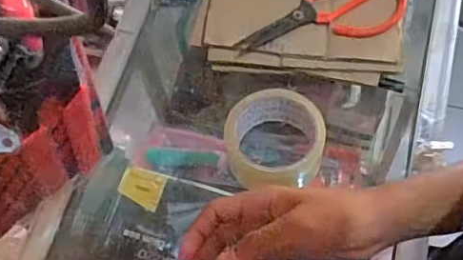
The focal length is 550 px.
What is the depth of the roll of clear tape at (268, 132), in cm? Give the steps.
Opposite edges: (222, 137), (326, 137)
Physical size ≈ 9.9 cm
Size in the image = 326 - 222 = 104 px
Distance = focal length * physical size / size in the image = 550 * 9.9 / 104 = 52.4 cm
